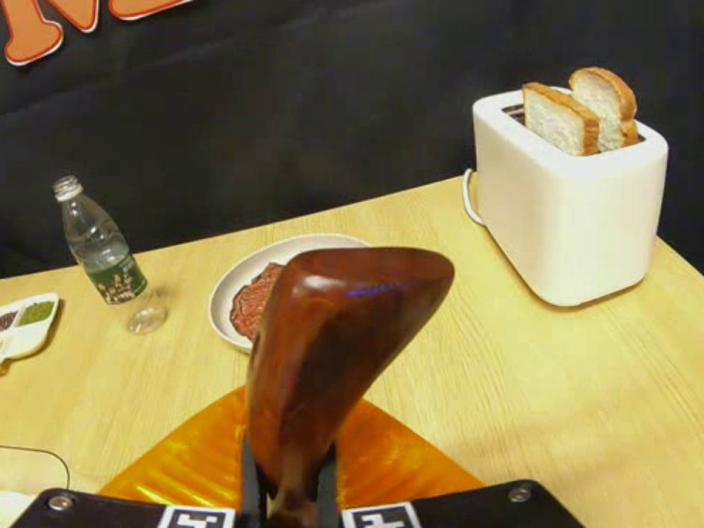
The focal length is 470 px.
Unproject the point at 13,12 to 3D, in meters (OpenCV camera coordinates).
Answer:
(-0.511, -0.416, 0.449)

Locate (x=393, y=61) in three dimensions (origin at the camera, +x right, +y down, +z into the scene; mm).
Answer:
(65, -309, 570)

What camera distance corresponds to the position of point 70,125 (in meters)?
0.589

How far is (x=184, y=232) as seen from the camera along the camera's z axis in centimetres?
72.8

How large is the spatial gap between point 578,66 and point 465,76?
190 mm

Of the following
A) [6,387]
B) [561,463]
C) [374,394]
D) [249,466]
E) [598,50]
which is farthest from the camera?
[598,50]

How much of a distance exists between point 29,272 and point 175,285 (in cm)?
45.3

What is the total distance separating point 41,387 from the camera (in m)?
0.448

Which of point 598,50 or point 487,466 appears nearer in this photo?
point 487,466

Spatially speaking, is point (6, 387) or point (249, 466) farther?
point (6, 387)

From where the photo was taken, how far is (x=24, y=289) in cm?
67.8

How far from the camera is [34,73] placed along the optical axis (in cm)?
52.2

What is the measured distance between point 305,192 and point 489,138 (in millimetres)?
344

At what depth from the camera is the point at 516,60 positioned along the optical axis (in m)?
0.574

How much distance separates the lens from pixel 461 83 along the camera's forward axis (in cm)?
59.4

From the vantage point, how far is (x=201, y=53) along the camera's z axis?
1.772 feet

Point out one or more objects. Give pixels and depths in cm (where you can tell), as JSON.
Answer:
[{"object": "orange mat", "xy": [208, 464], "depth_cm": 9.9}, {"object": "wooden table", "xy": [647, 416]}, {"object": "water bottle", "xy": [101, 251]}, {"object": "plate", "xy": [241, 269], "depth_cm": 55.2}, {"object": "wooden spoon", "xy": [343, 336], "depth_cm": 7.7}]

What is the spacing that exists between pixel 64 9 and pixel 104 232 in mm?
402
